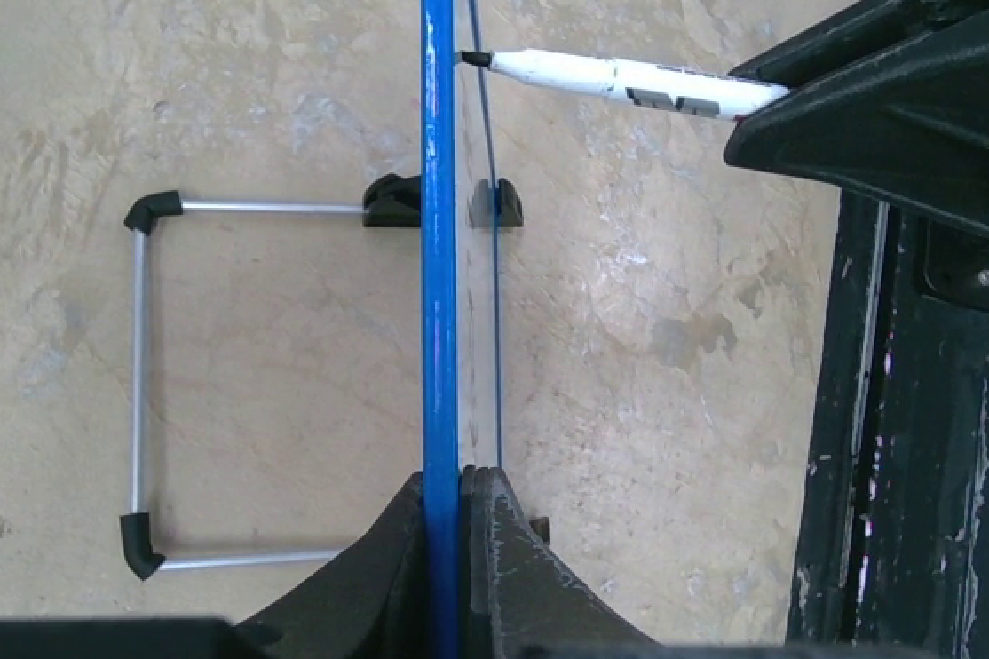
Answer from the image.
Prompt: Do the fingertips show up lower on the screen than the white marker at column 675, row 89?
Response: Yes.

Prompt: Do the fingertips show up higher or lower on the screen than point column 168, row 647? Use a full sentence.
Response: The fingertips are higher in the photo.

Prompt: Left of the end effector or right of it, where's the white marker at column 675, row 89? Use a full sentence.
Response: The side of the gripper that the white marker at column 675, row 89 is on is the right.

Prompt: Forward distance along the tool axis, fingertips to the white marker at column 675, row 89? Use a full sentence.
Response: The white marker at column 675, row 89 lies ahead of the gripper tips, along the gripper axis, by 8.6 cm.

